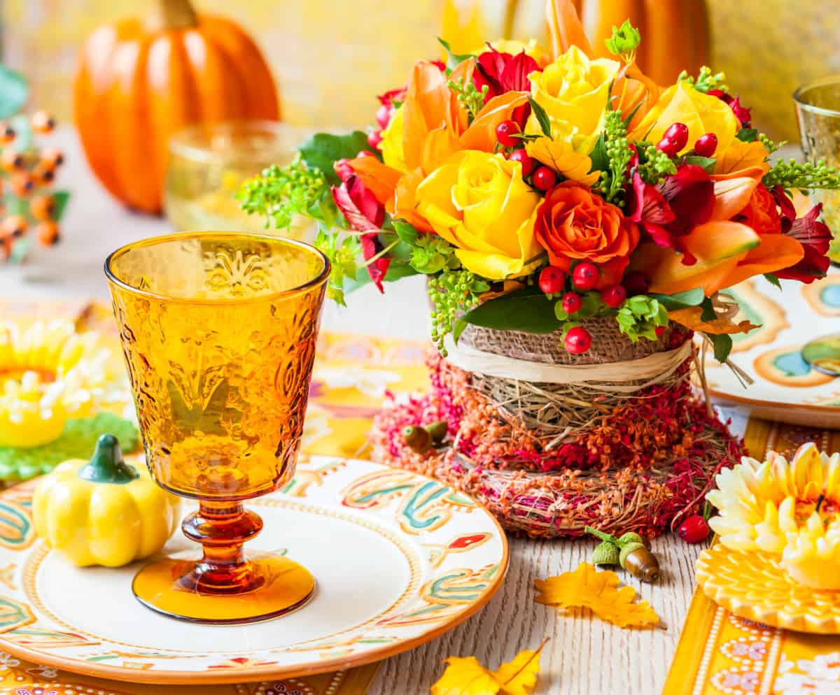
the amber glass goblet camera range: 71.2cm.
estimated depth of the goblet foot at (230, 603): 74.1cm.
estimated depth of the yellow maple leaf at (596, 596): 76.7cm.
viewer distance to the raffia ribbon: 79.8cm.
camera depth of point (684, 200): 74.3cm.
Distance (the yellow maple leaf at (596, 596), the goblet foot at (230, 603)): 15.5cm.
lens-to-red flower at (361, 217) distance: 80.4cm.
camera-to-yellow rose at (483, 213) distance: 75.4cm.
